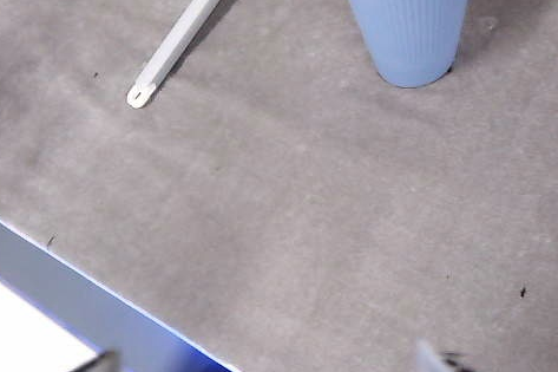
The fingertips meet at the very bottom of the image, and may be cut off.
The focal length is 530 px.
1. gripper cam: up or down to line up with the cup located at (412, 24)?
Up
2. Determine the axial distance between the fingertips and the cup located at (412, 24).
0.22 meters
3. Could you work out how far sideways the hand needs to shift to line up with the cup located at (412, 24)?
0.08 meters to the right
